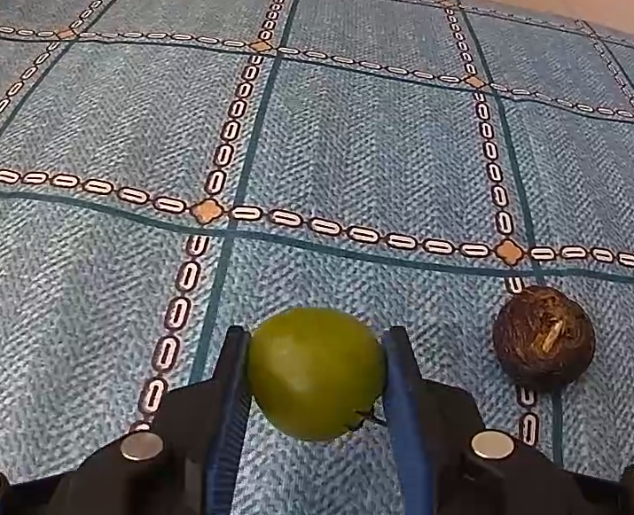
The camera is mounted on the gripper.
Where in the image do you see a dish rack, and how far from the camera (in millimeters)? I can't tell, because I don't see any dish rack.
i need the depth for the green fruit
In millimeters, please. Approximately 107mm.
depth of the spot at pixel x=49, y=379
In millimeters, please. Approximately 160mm.
